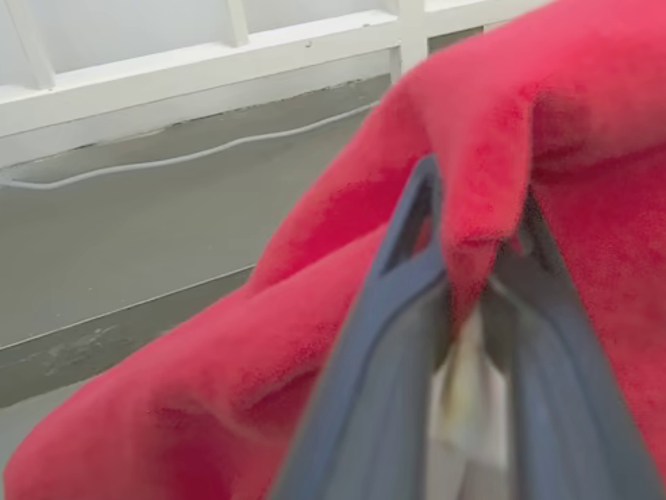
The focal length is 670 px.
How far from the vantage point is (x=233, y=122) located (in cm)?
96.7

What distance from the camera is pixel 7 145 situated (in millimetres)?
932

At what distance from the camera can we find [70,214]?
0.837 metres

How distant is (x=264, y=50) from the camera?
28.31 inches

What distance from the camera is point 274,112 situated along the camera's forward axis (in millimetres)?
970

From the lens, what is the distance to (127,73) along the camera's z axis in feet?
2.267

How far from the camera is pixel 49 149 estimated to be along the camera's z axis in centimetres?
96.6

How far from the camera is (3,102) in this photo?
26.40 inches

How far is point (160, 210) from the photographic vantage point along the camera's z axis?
2.693 ft
